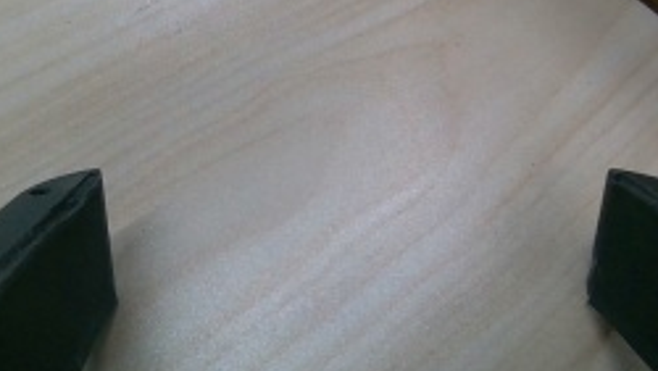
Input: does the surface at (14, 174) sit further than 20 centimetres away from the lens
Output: No
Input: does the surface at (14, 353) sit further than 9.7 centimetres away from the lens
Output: No
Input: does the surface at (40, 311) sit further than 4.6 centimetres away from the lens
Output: Yes
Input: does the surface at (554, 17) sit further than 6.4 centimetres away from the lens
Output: Yes
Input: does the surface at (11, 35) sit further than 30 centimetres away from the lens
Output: No
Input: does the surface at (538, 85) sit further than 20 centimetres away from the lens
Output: No
